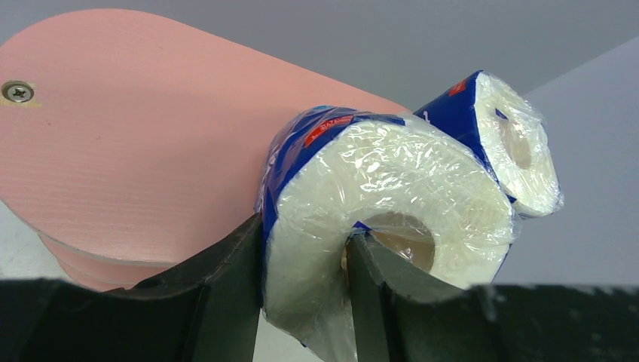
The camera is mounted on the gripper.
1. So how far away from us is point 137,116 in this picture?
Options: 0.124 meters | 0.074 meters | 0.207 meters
0.207 meters
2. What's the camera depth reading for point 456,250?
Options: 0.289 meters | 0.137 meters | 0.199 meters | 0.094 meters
0.137 meters
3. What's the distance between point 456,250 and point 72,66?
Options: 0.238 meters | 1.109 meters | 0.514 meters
0.238 meters
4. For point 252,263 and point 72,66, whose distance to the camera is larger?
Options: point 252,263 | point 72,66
point 72,66
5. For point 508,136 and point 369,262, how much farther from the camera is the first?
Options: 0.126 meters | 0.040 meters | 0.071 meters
0.126 meters
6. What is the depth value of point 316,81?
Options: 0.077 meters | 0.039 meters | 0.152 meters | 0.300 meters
0.300 meters
